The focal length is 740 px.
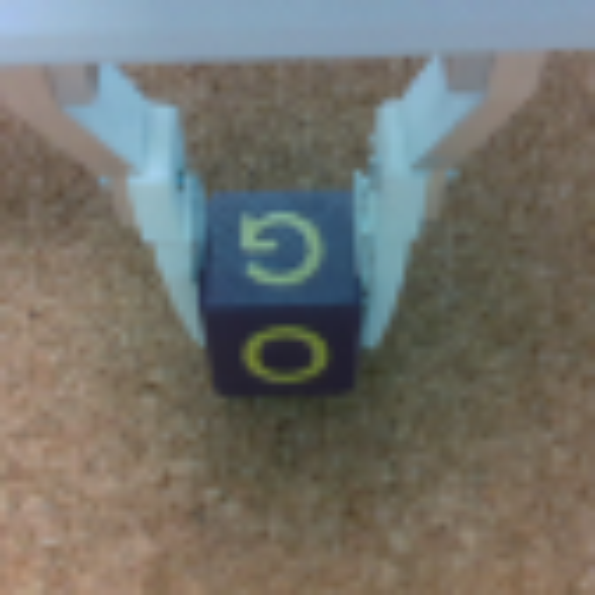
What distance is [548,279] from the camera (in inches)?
8.12

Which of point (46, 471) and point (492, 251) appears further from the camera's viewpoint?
point (492, 251)

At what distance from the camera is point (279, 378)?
7.31 inches

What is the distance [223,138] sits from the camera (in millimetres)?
238

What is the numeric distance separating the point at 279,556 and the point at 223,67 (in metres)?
0.163

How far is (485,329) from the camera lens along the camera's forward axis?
19.9cm

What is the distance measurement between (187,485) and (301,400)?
0.035 m

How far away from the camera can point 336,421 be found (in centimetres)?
18.6

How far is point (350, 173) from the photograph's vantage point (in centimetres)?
22.8

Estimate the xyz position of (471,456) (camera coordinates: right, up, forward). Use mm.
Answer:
(40, -38, 180)

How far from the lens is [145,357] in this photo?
0.196 m

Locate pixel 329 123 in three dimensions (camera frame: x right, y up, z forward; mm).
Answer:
(8, 56, 240)

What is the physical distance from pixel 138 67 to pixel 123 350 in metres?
0.110

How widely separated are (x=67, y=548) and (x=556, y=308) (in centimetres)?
13.7

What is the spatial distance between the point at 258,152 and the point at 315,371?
0.083 meters

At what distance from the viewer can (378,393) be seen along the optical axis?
190 millimetres

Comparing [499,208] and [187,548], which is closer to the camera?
[187,548]

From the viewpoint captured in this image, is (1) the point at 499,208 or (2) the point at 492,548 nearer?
(2) the point at 492,548

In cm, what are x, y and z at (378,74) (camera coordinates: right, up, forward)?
(2.5, 7.5, 25.1)

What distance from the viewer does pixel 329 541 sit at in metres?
0.171

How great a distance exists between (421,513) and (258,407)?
4.7cm
